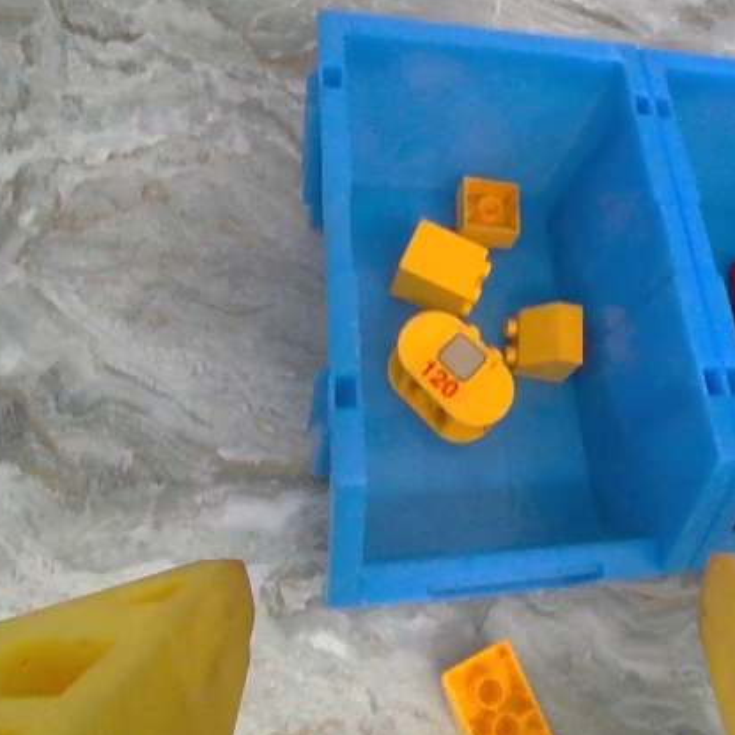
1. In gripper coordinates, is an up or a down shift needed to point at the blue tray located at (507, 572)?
down
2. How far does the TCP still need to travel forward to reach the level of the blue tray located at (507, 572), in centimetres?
14.3
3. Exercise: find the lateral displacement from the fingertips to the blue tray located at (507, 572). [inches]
right by 0.6
